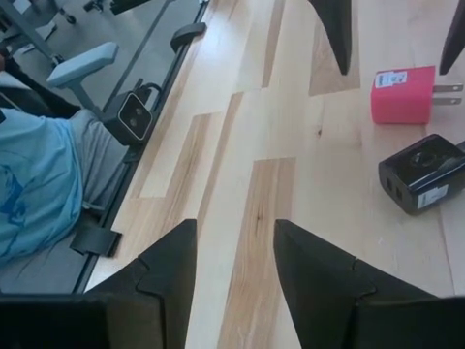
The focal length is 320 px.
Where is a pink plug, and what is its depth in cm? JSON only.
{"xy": [404, 95], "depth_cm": 22.4}
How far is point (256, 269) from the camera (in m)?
0.229
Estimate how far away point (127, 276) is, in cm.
6.5
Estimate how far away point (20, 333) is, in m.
0.036
